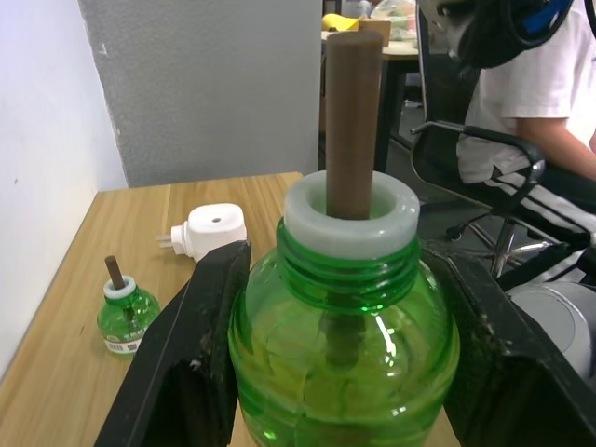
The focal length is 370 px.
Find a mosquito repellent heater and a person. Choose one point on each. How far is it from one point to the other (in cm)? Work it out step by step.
Mosquito repellent heater: at (209, 231), depth ≈ 33.8 cm
Person: at (522, 103), depth ≈ 82.3 cm
Offset in the image plane ≈ 65.9 cm
Depth offset = 82.3 - 33.8 = 48.5 cm
Total distance = √(offset in the image plane² + depth offset²) = √(65.9² + 48.5²) = 81.8 cm
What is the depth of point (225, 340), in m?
0.07
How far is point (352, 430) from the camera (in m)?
0.06
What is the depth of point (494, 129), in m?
0.90
